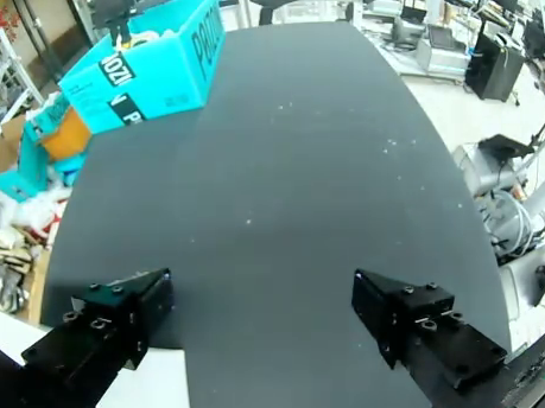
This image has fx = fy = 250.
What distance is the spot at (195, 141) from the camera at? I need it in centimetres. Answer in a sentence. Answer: The spot at (195, 141) sits about 39.1 cm away.
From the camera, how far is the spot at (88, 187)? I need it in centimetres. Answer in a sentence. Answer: The camera is 37.1 cm from the spot at (88, 187).
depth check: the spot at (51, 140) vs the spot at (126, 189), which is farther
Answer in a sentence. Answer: The spot at (51, 140) is further.
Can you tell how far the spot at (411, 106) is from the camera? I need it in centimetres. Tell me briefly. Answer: Estimated at 38.7 cm.
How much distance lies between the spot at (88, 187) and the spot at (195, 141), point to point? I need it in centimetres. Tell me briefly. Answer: Around 22.6 cm.
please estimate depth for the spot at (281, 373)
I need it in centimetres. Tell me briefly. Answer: Around 21.4 cm.
